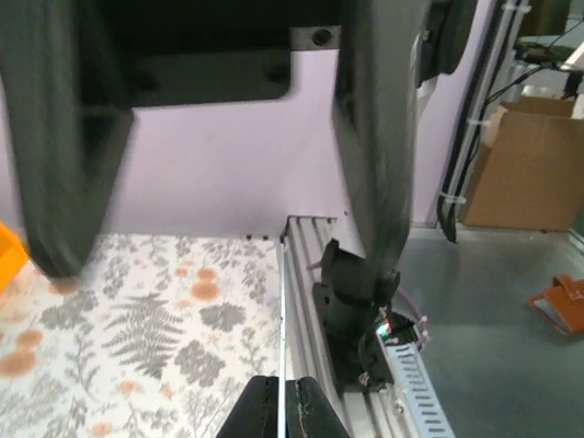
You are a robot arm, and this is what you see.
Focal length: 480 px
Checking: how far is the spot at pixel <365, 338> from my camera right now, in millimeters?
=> 592 millimeters
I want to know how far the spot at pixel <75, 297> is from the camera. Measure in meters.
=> 0.628 meters
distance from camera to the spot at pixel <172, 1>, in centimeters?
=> 12.8 centimeters
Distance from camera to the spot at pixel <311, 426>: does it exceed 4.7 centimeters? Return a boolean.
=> True
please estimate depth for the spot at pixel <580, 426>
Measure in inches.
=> 21.2 inches
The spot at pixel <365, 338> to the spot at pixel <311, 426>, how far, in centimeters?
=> 54.3 centimeters
